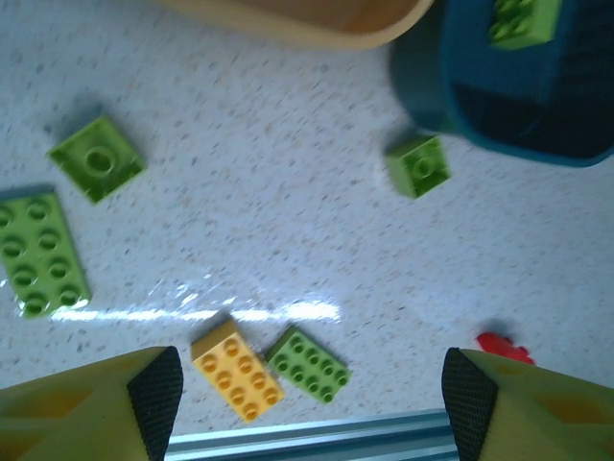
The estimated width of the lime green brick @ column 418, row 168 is 4 centimeters.
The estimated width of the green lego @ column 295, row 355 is 3 centimeters.
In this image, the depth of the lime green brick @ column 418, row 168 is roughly 25 centimeters.
